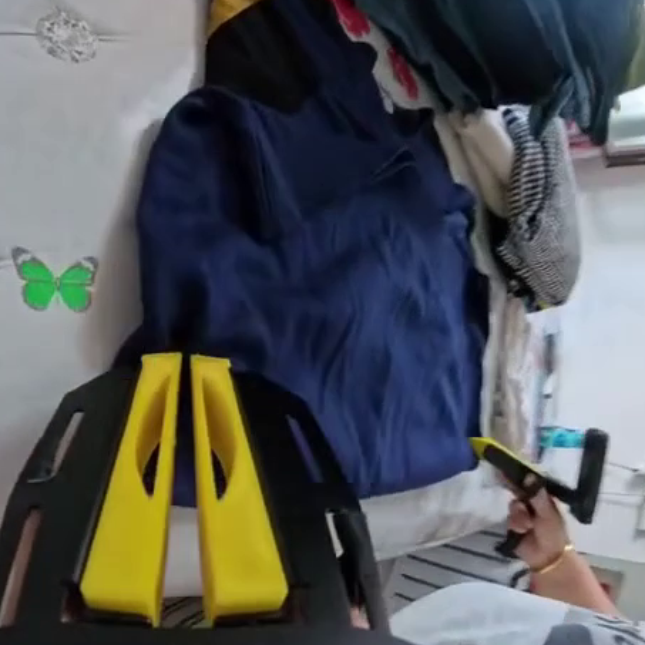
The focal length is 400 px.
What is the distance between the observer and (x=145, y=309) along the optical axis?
15.4 cm

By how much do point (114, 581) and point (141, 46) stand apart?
0.23 m

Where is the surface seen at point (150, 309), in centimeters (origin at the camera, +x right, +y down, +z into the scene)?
(-6.9, -0.6, 15.3)

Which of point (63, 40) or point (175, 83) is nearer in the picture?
point (63, 40)

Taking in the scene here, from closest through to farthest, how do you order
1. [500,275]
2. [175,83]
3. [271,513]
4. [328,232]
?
[271,513]
[175,83]
[328,232]
[500,275]

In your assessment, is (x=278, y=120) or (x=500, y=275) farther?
(x=500, y=275)

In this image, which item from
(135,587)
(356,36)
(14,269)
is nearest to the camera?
(135,587)

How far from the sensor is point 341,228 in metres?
0.28

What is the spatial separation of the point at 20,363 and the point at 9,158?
8.2 cm

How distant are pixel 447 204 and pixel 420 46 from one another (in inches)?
8.40

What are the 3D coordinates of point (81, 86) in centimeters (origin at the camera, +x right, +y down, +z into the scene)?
(-9.9, -11.1, 14.1)

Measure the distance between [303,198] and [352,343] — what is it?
10.2 centimetres

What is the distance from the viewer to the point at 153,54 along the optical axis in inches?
6.84

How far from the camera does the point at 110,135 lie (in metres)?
0.15

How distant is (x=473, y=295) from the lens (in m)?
0.55

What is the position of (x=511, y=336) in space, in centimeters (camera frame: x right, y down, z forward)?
(38.6, 2.1, 79.1)

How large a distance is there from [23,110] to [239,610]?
18.4 centimetres

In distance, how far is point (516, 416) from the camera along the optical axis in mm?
738

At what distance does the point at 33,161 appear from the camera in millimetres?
123

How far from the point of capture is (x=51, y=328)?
0.12 m

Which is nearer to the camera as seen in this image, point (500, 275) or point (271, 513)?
point (271, 513)

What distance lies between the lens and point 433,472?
1.326ft

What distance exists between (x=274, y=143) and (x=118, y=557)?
22.9 centimetres
